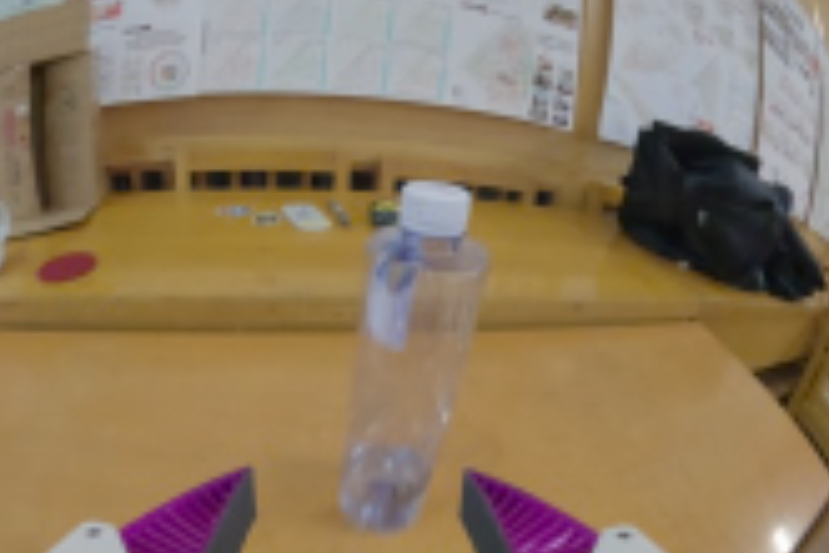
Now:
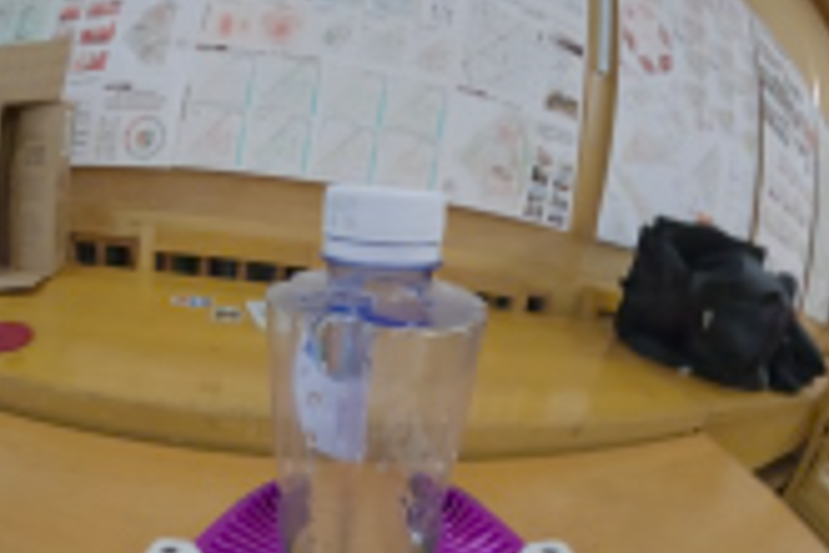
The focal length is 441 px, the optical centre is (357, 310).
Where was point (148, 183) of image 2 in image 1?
[176, 112]
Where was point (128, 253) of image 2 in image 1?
[162, 177]
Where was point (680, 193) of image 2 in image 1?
[681, 100]
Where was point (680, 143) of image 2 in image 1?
[679, 54]
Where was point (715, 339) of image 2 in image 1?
[710, 237]
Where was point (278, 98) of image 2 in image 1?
[293, 23]
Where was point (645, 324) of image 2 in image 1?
[644, 218]
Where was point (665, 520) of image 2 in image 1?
[656, 390]
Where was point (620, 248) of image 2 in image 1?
[622, 148]
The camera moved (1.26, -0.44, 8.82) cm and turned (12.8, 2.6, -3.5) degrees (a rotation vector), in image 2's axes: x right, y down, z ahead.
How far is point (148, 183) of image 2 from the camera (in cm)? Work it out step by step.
In image 1: (176, 112)
Lens distortion: too large to triangulate
Depth by eye ~ 74.9 cm
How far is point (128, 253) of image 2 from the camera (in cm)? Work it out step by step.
In image 1: (162, 177)
Lens distortion: too large to triangulate
Depth by eye ~ 79.3 cm
